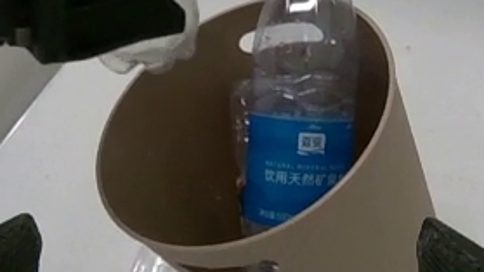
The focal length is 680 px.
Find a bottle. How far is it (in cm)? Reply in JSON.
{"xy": [307, 49], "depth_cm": 38.7}
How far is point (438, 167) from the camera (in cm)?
61.7
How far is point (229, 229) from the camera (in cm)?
53.1
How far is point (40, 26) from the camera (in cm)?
30.8
